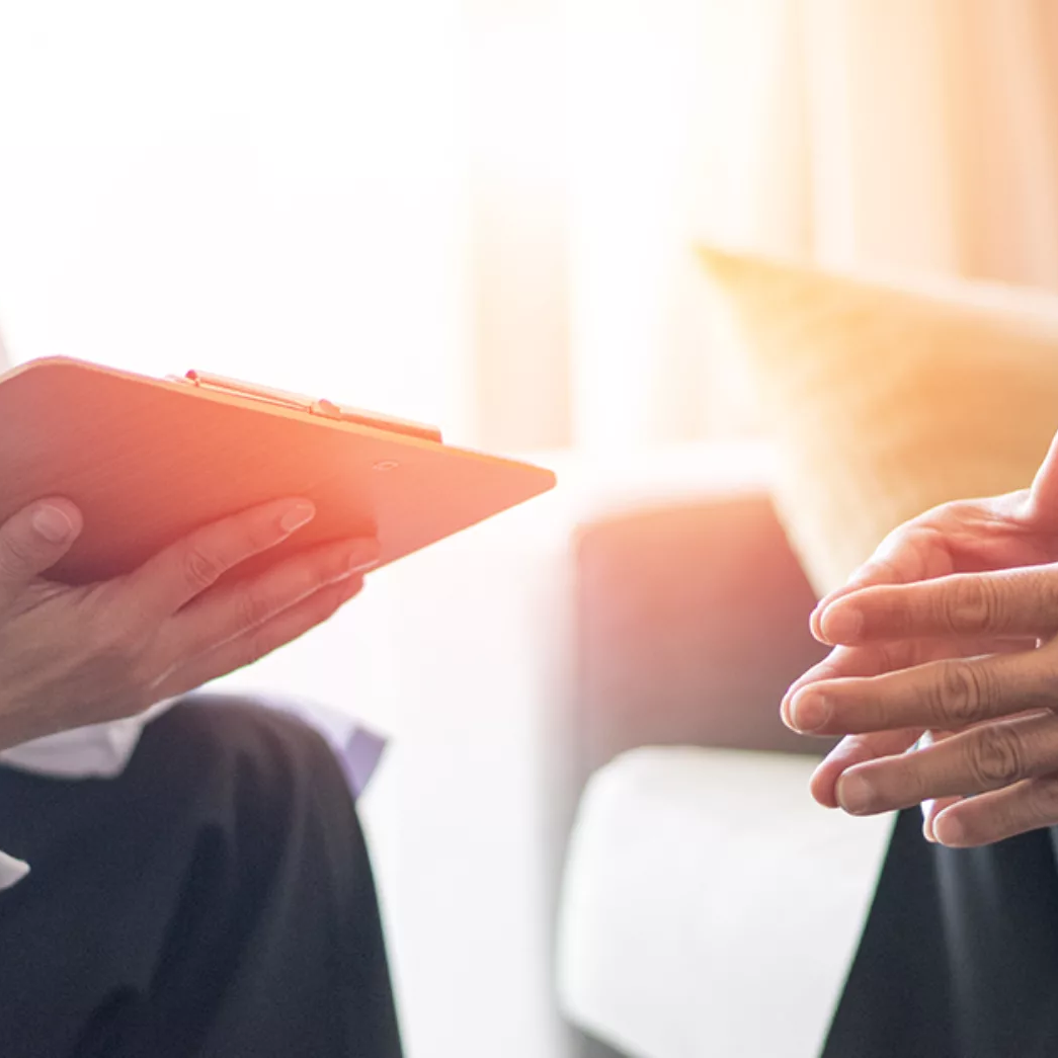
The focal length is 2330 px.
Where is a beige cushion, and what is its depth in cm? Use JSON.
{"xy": [1042, 359], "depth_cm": 115.3}
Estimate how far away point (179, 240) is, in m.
1.343
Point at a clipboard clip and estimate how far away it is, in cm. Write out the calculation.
Pixel: (309, 406)
Edge pixels: (177, 378), (440, 436)
Size in the image = sqrt((440 - 177)^2 + (436 - 378)^2) = 269 px
Real size ≈ 8.7 cm
Distance from the camera = focal length * real size / size in the image = 2330 * 8.7 / 269 = 75.4 cm
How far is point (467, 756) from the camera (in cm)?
137.6
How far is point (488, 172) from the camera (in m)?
1.536
